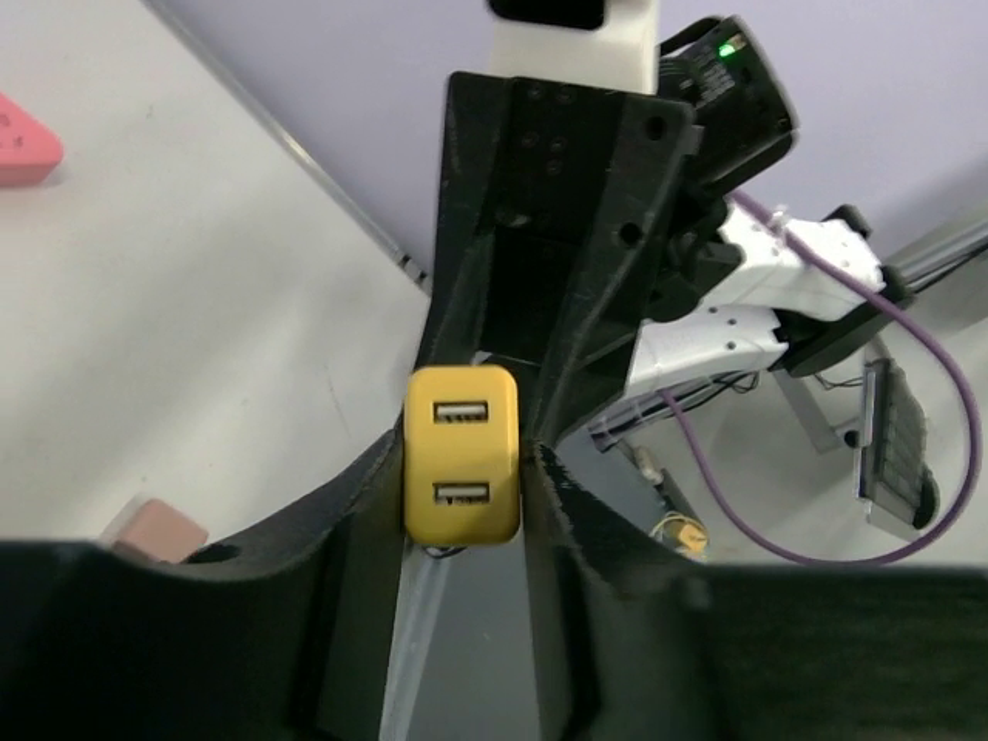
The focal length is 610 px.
Would you say the claw sits to the right of the pink socket block near column 28, row 147? Yep
Can you tell me if the pink socket block near column 28, row 147 is right or left of the yellow plug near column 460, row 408 in this shot? Left
Relative to the photo, should the yellow plug be pushed down or up so it arrives at the pink socket block near column 28, row 147? Up
In this wrist-camera image, is the pink socket block near column 28, row 147 farther from the camera than the yellow plug or closer to it? Farther
